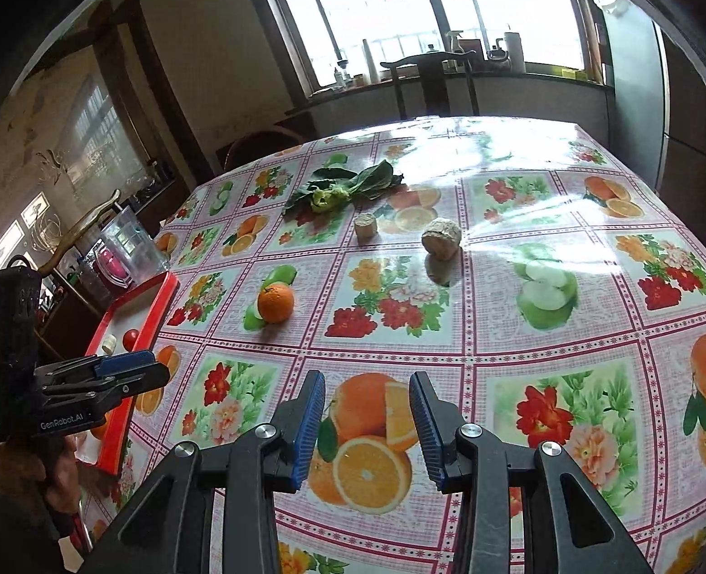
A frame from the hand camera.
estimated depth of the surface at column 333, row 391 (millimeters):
181
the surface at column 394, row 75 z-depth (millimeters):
1076
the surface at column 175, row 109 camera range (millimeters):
1277
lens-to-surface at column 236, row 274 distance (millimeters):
330
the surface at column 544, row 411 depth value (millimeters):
119
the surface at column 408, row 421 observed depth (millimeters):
150
